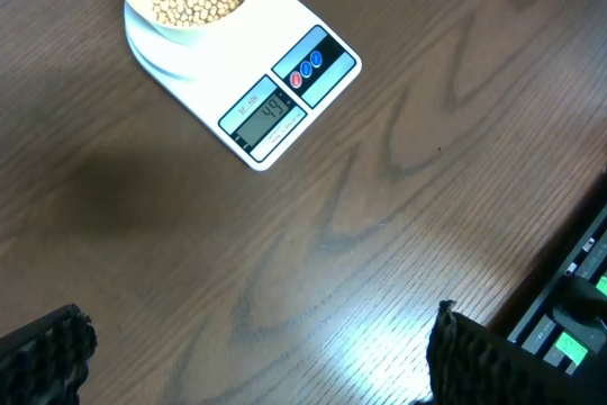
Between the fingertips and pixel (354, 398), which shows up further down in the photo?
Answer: Pixel (354, 398)
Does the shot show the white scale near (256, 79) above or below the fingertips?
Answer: Above
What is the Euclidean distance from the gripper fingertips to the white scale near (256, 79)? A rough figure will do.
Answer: Approx. 29 cm
